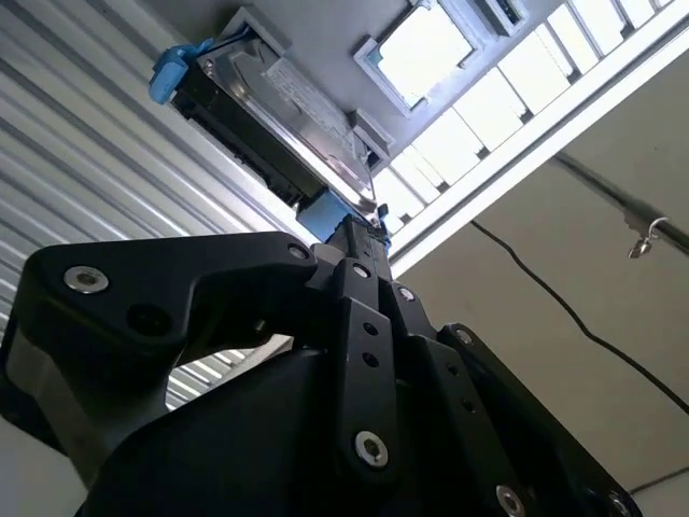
[request] How far into the scene is the disk @ [285, 96], counting from the camera, in cm?
[reply] 19.8 cm.
[request] Determine the distance from the spot at pixel [507, 381] to the disk @ [285, 96]. [cm]
[reply] 15.6 cm.
[request] I need to know which of the spot at pixel [507, 381] and the spot at pixel [596, 421] is farther from the camera.
[reply] The spot at pixel [596, 421].
[request] Let me know whether the spot at pixel [339, 260] is farther from the camera than 6.8 cm.
[reply] Yep.
[request] Please identify which of the spot at pixel [445, 376] and the spot at pixel [191, 195] is nearest the camera.
[reply] The spot at pixel [445, 376].
[request] How far from the spot at pixel [596, 421] is the spot at pixel [255, 109], in cm?
[reply] 195.9 cm.
[request] Straight-line distance, the spot at pixel [339, 260] to the spot at pixel [191, 195], in cm?
[reply] 24.9 cm.
